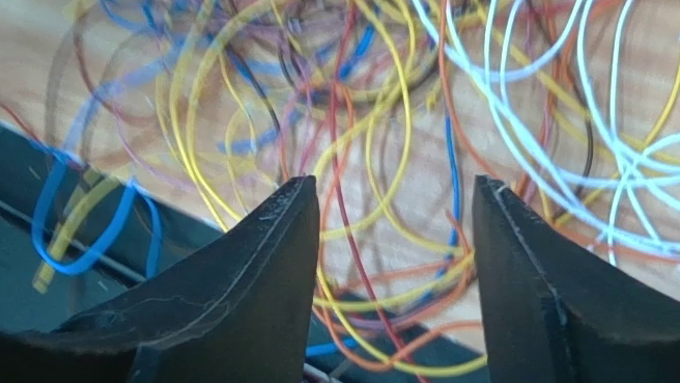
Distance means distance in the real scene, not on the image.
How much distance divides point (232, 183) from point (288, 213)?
177mm

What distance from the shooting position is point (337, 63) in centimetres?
27.9

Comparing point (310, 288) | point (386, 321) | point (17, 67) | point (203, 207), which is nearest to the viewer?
point (310, 288)

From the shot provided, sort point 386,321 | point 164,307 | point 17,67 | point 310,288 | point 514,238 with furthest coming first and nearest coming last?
point 17,67 → point 386,321 → point 310,288 → point 514,238 → point 164,307

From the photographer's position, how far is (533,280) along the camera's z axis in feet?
0.284

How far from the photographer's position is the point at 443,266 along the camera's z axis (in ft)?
0.844

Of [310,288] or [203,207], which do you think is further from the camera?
[203,207]

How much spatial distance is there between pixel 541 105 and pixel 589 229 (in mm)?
50

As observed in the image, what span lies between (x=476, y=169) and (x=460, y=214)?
0.018m

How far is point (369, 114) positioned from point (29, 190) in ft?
0.581

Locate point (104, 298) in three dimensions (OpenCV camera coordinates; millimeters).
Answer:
(-103, 46, 311)

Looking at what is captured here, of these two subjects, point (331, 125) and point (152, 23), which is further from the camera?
point (152, 23)

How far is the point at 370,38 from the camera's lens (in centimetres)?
27.5

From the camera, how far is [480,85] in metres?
0.256

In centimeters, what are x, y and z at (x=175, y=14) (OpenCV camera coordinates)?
(-7.7, -8.4, 31.5)

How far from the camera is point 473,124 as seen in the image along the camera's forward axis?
259 millimetres

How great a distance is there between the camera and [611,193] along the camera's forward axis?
9.26 inches

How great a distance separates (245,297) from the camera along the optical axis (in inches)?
3.37

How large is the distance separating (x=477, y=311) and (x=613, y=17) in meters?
0.123

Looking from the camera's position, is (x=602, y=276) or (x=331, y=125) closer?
(x=602, y=276)

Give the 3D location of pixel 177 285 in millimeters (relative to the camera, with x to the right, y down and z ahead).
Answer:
(-21, 12, 92)

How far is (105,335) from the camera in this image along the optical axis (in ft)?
0.223
